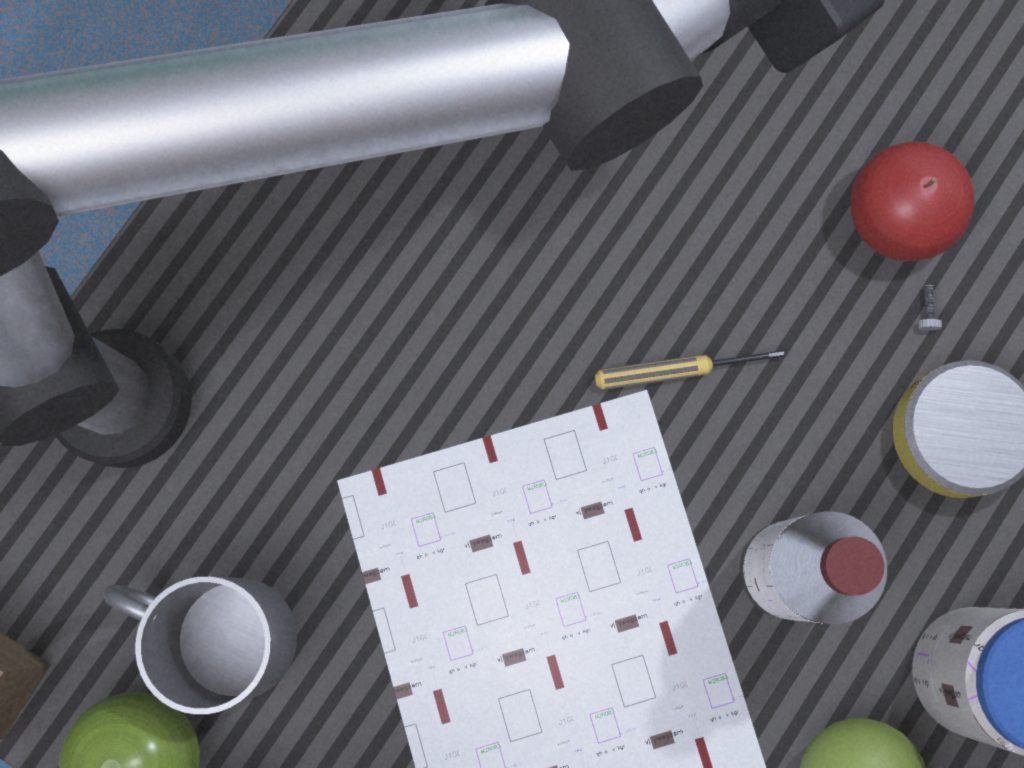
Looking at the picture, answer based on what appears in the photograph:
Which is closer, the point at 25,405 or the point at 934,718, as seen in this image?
the point at 25,405

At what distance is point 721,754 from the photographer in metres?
0.798

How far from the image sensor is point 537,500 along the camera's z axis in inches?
32.42

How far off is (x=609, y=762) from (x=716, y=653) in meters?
0.096

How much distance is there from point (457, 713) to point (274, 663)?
0.127 m

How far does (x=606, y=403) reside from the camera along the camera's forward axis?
2.734 feet

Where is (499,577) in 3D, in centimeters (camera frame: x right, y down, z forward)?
(-0.8, 12.4, 81.6)

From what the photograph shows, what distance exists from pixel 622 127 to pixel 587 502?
1.160 ft

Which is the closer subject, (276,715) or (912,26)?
(276,715)

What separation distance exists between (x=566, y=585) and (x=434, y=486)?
0.347 feet

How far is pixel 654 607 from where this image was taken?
81.3 centimetres

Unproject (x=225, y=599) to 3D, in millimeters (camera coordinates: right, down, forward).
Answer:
(-182, 137, 810)

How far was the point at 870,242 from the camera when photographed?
816 millimetres

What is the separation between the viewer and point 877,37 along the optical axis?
2.865 feet

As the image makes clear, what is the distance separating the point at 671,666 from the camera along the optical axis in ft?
2.647

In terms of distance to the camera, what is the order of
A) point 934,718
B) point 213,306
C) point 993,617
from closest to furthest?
point 993,617
point 934,718
point 213,306

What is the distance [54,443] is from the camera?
0.831m
